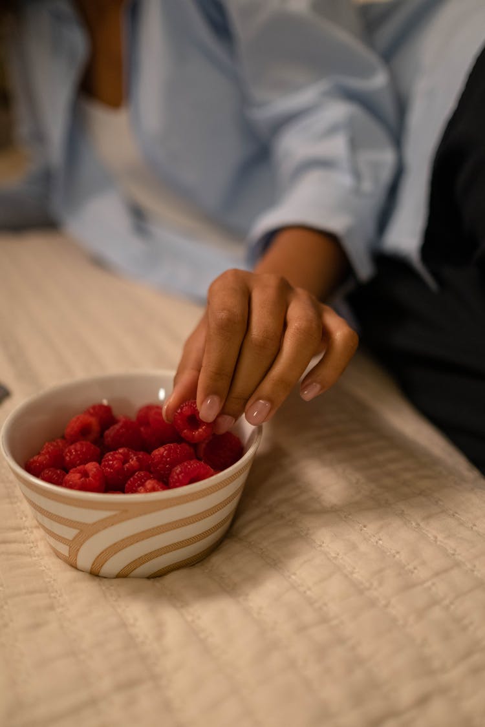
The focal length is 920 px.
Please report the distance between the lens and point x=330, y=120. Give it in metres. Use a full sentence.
From the lens, point x=330, y=120 is about 0.619 m away.

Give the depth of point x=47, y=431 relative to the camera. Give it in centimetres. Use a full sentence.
From the lens, point x=47, y=431 is about 45.0 cm away.

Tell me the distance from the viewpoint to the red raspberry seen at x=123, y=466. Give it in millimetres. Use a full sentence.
The red raspberry seen at x=123, y=466 is at a depth of 418 mm.

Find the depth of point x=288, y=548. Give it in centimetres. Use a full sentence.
From the viewpoint of this photo, point x=288, y=548 is 41.5 cm away.

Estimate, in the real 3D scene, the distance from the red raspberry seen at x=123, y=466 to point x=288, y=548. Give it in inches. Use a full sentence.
As the crow flies, the red raspberry seen at x=123, y=466 to point x=288, y=548 is 3.3 in.

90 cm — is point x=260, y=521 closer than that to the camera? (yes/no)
Yes

